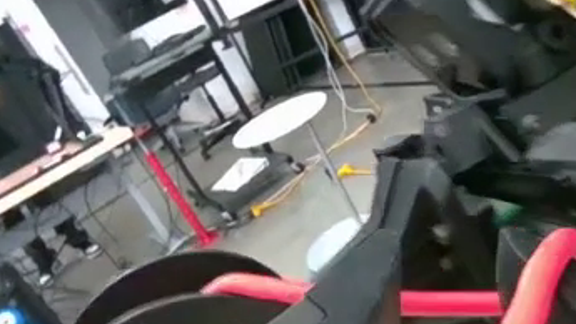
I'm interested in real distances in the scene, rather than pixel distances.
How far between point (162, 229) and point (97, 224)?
67.4 centimetres

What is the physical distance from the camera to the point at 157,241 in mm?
3577

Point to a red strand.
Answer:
(535, 291)

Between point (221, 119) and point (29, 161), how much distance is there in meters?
1.664

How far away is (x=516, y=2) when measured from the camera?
0.136m

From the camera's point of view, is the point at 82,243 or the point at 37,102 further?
the point at 82,243

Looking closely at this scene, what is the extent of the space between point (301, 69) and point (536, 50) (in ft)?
16.478

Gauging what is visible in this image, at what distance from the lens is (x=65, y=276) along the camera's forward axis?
3.741 metres

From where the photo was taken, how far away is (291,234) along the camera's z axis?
2.860 m

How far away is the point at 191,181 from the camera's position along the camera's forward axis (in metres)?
3.705

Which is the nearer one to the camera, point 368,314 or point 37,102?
point 368,314

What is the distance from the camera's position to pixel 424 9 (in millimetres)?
141

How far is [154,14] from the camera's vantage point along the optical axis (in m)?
3.493

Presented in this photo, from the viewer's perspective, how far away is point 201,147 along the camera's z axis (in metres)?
4.665

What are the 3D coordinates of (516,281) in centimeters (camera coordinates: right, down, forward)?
(3.9, 2.0, 8.7)

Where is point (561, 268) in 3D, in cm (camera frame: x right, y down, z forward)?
(4.1, 1.6, 7.6)

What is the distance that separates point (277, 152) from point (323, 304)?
147.02 inches

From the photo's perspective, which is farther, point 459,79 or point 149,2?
point 149,2
